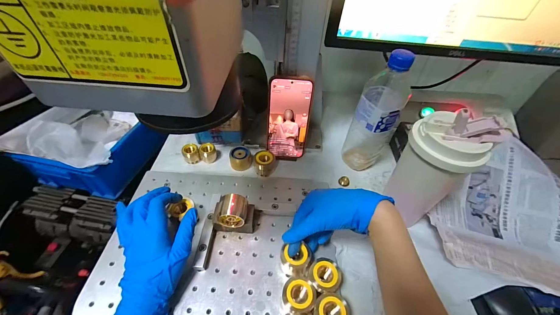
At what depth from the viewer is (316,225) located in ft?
0.994

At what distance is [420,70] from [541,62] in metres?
0.334

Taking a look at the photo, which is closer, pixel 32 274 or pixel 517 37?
pixel 517 37

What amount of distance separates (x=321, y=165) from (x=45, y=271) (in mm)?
725

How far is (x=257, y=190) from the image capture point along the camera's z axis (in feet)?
1.429

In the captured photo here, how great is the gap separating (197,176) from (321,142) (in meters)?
0.270

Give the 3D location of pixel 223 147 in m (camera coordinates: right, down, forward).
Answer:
(-0.120, -0.022, 0.510)

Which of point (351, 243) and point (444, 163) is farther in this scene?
point (351, 243)

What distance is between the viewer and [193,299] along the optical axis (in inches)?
12.37

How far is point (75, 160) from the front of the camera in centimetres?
57.4

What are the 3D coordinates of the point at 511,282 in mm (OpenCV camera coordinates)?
(308, 166, 319)

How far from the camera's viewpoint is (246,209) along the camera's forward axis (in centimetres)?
36.2

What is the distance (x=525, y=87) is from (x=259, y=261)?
0.939 m

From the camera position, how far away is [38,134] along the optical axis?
63.1 cm

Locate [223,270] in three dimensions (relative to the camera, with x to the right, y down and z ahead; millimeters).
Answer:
(-80, 160, 341)

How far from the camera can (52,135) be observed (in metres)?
0.639

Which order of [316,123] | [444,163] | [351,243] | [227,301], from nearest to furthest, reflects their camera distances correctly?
[444,163], [227,301], [351,243], [316,123]

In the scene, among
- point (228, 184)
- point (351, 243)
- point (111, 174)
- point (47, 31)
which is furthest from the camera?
point (111, 174)

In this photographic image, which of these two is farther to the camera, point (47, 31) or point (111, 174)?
point (111, 174)

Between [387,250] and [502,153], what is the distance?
32.3 cm

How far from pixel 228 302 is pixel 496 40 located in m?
0.567

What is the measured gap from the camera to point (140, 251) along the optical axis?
0.296 m

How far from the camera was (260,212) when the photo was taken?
1.314 ft
